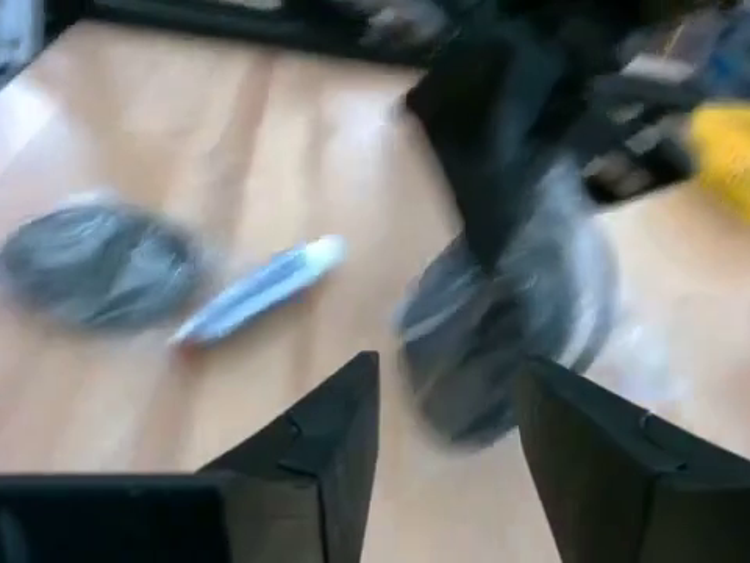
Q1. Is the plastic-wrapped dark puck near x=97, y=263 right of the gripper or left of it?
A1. It's left for the plastic-wrapped dark puck near x=97, y=263.

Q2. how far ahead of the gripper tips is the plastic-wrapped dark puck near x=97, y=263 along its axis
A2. Something like 0.133 m.

